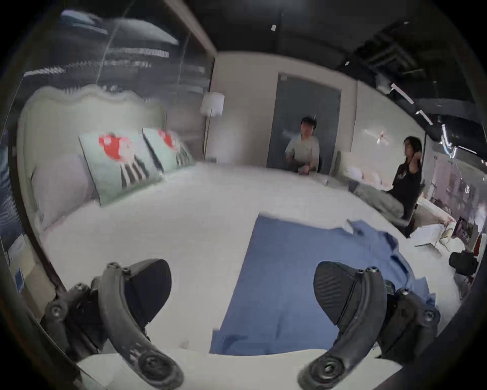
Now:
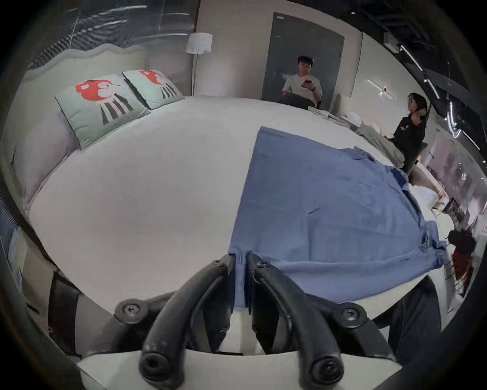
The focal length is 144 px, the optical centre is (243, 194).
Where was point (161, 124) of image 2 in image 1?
[174, 200]
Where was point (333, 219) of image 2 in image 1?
[305, 305]
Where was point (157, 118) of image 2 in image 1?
[169, 188]
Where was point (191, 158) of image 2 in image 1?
[199, 248]
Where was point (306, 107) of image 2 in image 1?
[307, 173]
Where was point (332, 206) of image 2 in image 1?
[307, 294]
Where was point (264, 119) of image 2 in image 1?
[264, 200]
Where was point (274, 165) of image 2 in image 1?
[264, 259]
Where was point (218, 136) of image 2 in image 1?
[221, 224]
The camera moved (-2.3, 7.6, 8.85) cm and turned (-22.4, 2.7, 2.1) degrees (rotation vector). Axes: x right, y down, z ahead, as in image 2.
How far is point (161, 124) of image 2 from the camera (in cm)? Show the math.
In image 1: (174, 200)
Lens distortion: too large to triangulate
Depth by eye ≈ 43.1 cm
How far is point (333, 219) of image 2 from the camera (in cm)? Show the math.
In image 1: (305, 305)
Lens distortion: too large to triangulate
Depth by eye ≈ 19.0 cm
